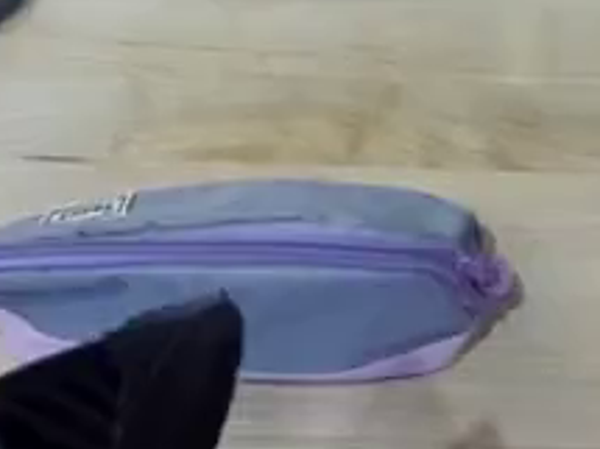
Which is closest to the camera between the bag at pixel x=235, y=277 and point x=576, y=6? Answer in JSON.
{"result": "bag at pixel x=235, y=277"}
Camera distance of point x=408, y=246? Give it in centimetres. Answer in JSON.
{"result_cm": 38.6}
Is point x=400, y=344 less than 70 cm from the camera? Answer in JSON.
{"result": true}
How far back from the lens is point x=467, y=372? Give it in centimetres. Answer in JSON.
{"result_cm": 45.6}
